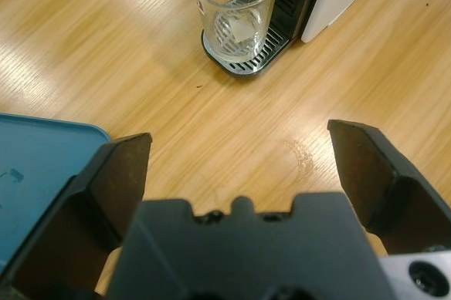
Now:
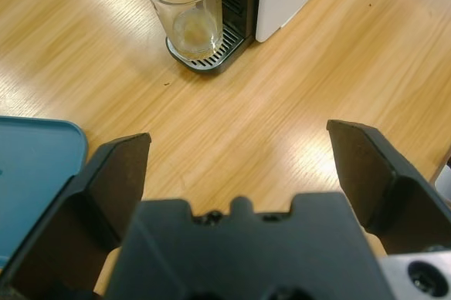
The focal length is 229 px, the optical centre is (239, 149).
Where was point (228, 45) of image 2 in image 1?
[271, 46]
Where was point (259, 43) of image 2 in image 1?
[303, 43]
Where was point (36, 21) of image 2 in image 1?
[54, 5]
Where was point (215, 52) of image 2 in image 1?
[256, 55]
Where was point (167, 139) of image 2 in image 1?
[200, 149]
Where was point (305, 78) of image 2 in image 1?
[352, 86]
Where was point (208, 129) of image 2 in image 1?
[244, 139]
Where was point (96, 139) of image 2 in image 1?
hidden
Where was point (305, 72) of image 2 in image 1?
[352, 79]
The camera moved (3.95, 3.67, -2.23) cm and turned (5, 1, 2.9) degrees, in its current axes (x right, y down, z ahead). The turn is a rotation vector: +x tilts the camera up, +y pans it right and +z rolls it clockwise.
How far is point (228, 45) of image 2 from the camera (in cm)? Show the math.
In image 1: (271, 46)
Lens distortion: small
Without the rotation = (271, 46) rotated by (-5, -1, -2.9) degrees = (261, 68)
Disparity in x = 261 - 228 = 33 px
Pixels from centre = 261 - 239 = 22 px
Depth = (focal length × move right - pixels from centre × move ahead) / disparity = (229 × 3.95 - 22 × (-2.23)) / 33 = (904.55 - (-49.06)) / 33 = 953.61 / 33 = 28.9 cm
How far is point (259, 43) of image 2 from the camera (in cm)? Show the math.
In image 1: (303, 43)
Lens distortion: small
Without the rotation = (303, 43) rotated by (-5, -1, -2.9) degrees = (292, 64)
Disparity in x = 292 - 259 = 33 px
Pixels from centre = 292 - 239 = 53 px
Depth = (focal length × move right - pixels from centre × move ahead) / disparity = (229 × 3.95 - 53 × (-2.23)) / 33 = (904.55 - (-118.19)) / 33 = 1022.74 / 33 = 31.0 cm
